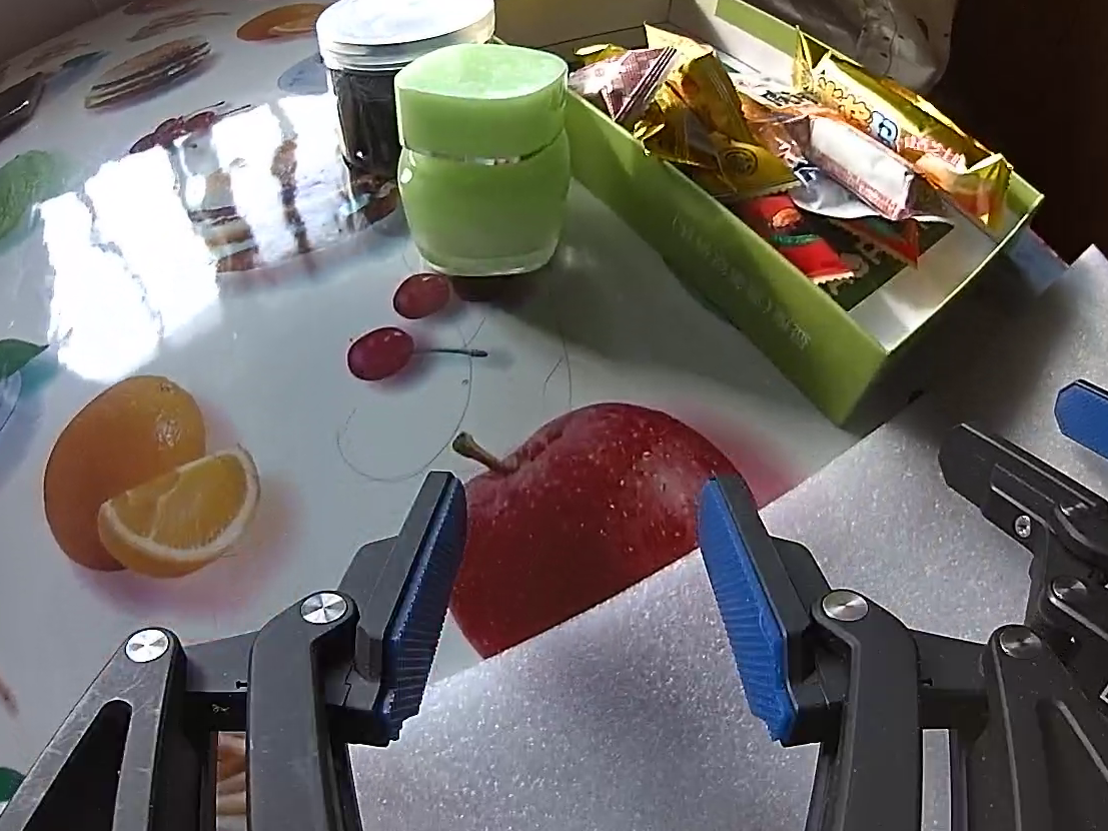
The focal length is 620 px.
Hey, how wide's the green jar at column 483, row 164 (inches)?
2.0in
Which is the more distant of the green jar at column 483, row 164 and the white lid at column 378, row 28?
The white lid
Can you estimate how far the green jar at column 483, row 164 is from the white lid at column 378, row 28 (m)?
0.085m
